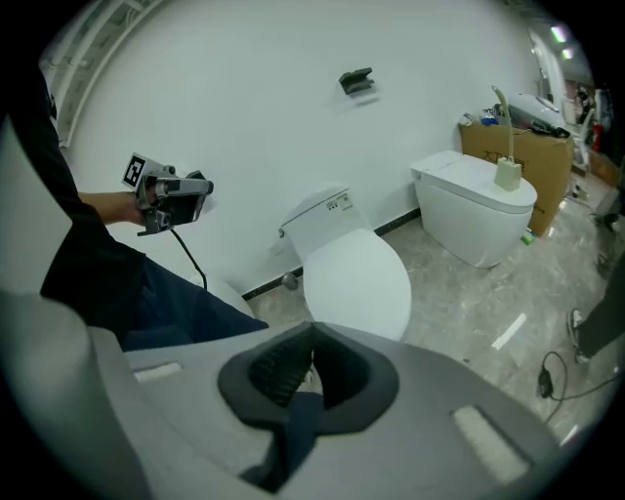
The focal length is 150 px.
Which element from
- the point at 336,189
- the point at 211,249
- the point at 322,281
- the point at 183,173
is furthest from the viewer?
the point at 211,249

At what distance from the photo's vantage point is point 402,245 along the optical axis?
3.299 ft

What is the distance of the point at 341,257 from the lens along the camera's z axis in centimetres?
57.9

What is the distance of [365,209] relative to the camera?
3.375 feet

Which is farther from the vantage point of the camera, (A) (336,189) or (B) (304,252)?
(B) (304,252)

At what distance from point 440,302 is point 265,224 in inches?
46.47

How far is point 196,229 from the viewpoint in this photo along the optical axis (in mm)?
935

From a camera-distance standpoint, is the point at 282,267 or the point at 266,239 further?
the point at 282,267

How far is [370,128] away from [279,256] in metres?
1.103

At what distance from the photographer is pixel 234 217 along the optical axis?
0.938 metres

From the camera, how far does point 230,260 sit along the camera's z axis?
112.9cm

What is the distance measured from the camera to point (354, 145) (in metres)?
0.768

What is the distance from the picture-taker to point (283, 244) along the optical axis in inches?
43.88

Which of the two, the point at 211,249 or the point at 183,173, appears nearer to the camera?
the point at 183,173

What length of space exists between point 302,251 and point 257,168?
0.566 meters

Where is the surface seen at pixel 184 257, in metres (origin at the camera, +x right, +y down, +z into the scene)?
(-1.057, 0.070, 0.990)

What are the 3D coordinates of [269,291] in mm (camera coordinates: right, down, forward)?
(-424, 417, 1378)

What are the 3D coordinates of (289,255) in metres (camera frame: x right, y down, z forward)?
(-0.185, 0.053, 1.179)

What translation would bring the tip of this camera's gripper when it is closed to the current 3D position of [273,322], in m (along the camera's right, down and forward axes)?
(-0.307, 0.550, 1.003)

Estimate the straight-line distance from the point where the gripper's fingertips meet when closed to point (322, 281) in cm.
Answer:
43.4

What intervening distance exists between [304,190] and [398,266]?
2.347 ft

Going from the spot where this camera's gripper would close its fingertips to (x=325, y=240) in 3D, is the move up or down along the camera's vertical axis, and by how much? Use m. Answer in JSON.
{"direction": "up", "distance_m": 0.093}

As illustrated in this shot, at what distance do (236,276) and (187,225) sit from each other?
1.966 feet

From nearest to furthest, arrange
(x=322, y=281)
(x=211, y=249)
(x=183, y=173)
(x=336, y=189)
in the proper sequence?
(x=322, y=281) → (x=336, y=189) → (x=183, y=173) → (x=211, y=249)

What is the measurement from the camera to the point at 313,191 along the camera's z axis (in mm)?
654

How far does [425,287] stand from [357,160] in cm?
86.8

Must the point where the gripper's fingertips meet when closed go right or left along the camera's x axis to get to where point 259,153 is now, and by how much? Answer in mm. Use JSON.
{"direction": "left", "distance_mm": 300}
